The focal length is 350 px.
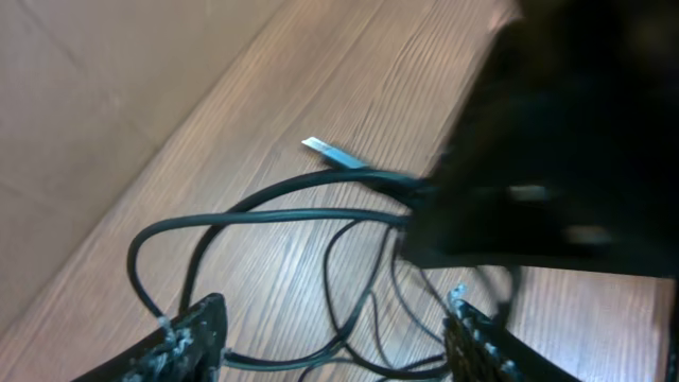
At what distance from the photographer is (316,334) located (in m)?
0.43

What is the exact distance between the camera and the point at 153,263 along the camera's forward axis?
0.47 meters

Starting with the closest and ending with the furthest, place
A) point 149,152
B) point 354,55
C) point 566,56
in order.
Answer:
point 566,56 → point 149,152 → point 354,55

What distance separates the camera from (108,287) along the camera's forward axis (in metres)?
0.46

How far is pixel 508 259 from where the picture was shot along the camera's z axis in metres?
0.11

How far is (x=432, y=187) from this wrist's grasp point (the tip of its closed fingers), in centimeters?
4.6

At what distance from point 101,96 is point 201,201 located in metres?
0.18

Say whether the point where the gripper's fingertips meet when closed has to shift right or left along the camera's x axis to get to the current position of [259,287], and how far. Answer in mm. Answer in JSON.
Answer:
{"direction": "left", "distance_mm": 107}

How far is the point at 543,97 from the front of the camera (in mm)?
63

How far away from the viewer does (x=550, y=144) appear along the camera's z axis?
68mm

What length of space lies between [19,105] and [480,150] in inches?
17.64

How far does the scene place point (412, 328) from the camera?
1.429ft

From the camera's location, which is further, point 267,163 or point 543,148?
point 267,163

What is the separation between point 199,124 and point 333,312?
0.36m

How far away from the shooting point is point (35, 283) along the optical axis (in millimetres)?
443

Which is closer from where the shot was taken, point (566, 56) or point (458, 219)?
point (566, 56)

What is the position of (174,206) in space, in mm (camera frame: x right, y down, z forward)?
(-242, 22, 501)

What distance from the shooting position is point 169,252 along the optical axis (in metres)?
0.47

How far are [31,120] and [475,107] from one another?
45.1cm

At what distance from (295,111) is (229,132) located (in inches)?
4.35

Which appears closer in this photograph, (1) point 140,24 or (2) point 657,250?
(2) point 657,250

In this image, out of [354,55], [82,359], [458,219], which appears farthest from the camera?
[354,55]

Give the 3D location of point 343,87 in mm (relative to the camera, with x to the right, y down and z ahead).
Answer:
(4, -177, 587)

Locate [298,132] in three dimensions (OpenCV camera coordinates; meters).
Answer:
(-0.067, -0.095, 0.552)

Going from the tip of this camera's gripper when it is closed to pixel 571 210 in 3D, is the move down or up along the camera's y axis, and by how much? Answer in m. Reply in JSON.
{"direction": "up", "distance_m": 0.029}

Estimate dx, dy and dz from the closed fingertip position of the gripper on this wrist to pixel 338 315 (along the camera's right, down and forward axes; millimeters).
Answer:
(-1, 125, 347)

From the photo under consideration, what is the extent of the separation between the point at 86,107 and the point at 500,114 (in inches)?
18.93
